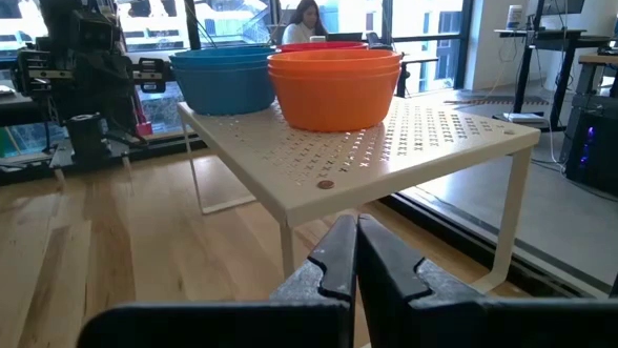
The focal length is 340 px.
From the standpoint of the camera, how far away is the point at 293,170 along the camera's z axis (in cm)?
21.4

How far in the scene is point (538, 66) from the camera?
3997 mm

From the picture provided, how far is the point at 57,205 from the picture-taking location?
0.529 meters

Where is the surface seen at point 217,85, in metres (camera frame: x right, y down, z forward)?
(-0.088, -0.085, 0.332)

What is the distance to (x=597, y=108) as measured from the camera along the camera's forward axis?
193.7 cm

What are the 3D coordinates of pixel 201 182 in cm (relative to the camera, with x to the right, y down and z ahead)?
(-18.0, 1.4, 58.2)

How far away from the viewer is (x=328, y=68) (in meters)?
0.246

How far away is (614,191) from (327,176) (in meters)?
2.516

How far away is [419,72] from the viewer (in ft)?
14.489

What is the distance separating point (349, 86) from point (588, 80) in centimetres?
283.4

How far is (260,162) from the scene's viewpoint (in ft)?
0.756

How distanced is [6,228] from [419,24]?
4417 millimetres

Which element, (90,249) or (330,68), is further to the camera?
(90,249)

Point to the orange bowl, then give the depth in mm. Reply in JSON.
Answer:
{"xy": [335, 85], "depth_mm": 251}

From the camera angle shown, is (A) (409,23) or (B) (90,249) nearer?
(B) (90,249)

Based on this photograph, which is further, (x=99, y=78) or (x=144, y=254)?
(x=99, y=78)

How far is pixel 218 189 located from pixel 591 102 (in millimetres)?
2443

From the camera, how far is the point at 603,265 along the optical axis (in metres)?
1.441
